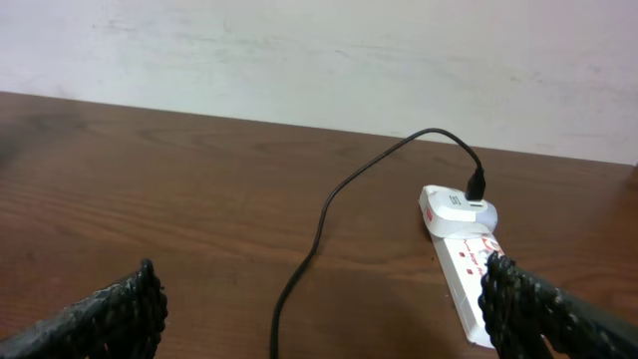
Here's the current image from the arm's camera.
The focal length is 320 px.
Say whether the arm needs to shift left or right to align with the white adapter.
Right.
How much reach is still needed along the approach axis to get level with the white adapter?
20.8 centimeters.
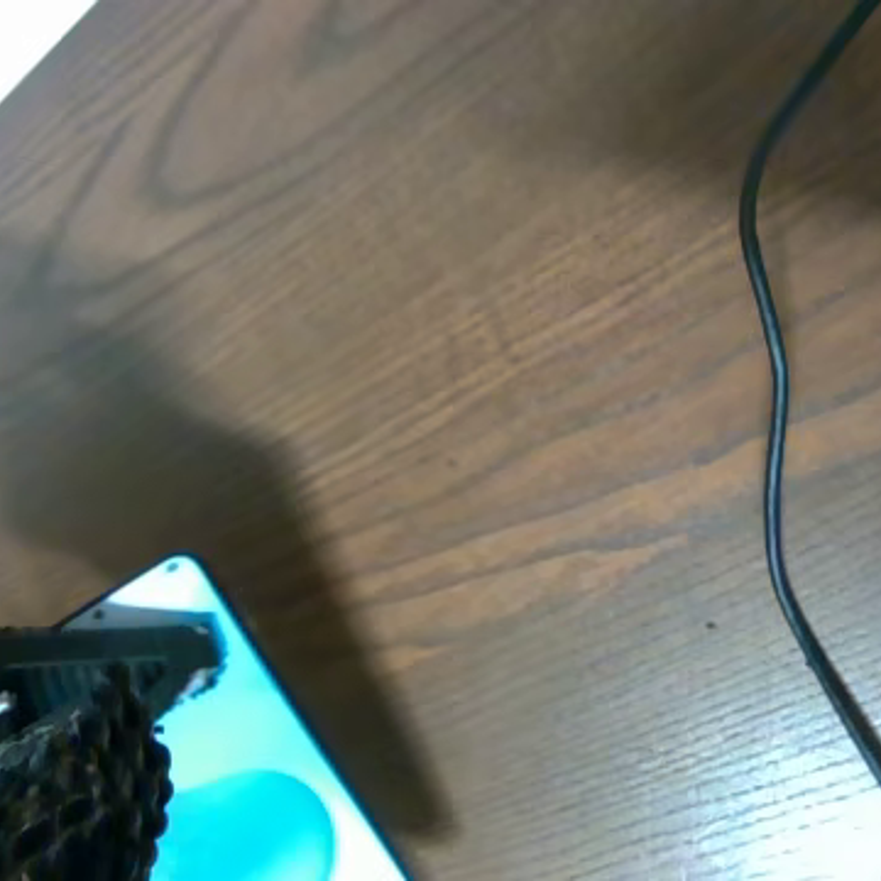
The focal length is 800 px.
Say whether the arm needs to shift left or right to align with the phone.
Left.
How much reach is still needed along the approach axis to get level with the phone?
11.6 centimeters.
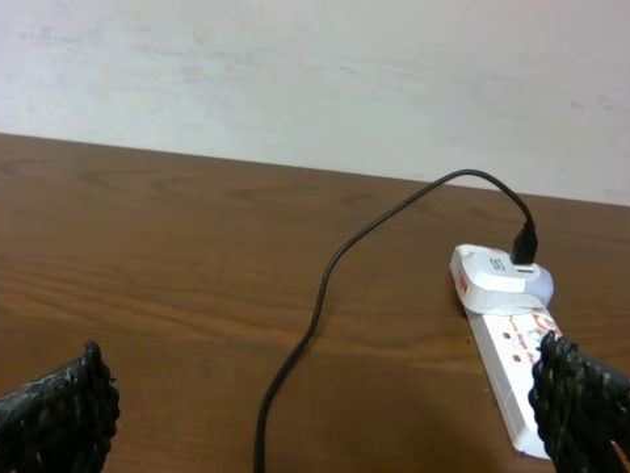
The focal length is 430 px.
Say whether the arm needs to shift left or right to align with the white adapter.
Right.
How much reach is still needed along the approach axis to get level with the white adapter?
20.9 centimeters.
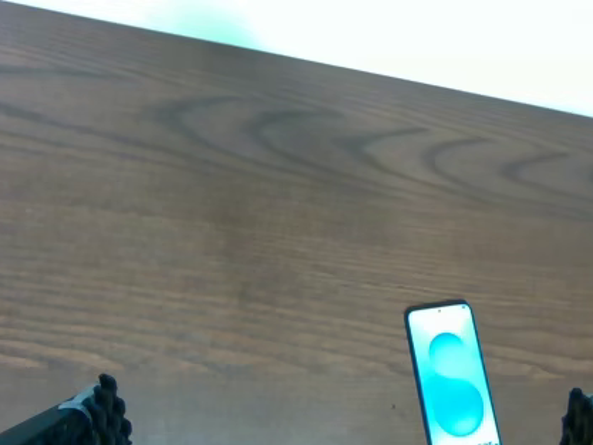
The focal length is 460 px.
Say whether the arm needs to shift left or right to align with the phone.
Right.
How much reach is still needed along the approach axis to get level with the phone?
30.8 centimeters.
